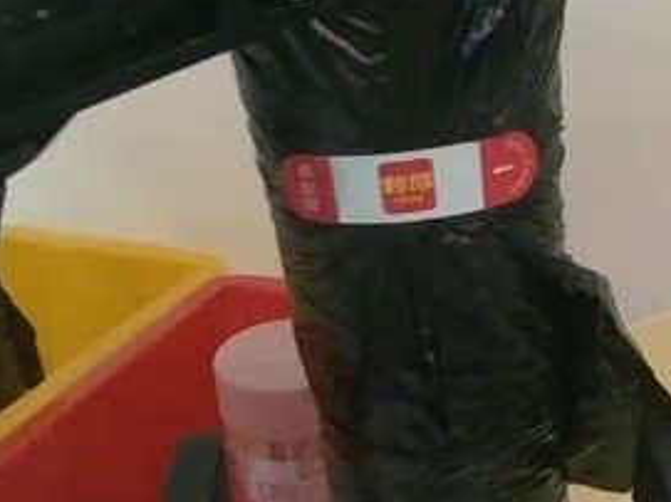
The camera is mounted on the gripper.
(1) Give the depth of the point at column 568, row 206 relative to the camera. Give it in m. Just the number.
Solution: 0.443
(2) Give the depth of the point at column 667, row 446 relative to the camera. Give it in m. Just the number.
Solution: 0.160
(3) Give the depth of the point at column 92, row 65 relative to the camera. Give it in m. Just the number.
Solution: 0.106
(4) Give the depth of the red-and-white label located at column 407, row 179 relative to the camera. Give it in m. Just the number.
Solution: 0.132
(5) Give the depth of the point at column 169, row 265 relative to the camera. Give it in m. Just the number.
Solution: 0.460
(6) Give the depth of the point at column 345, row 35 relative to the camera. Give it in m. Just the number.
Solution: 0.123
